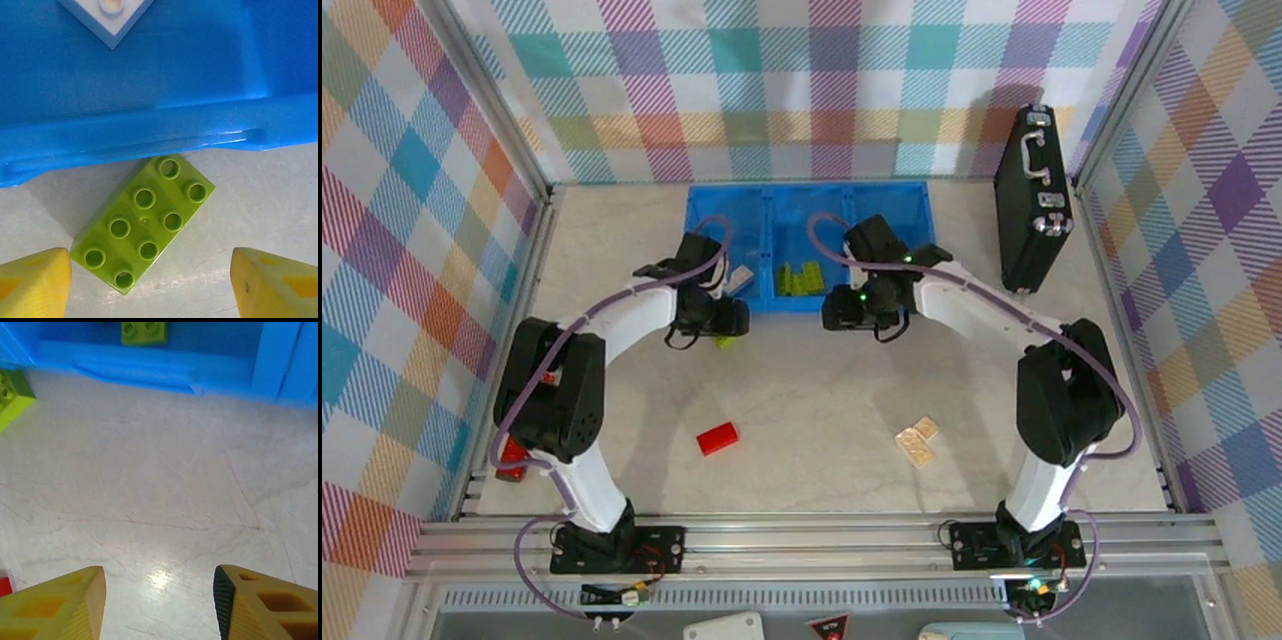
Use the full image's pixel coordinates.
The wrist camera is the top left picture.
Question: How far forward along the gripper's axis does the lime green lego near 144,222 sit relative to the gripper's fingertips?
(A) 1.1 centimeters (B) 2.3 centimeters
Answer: B

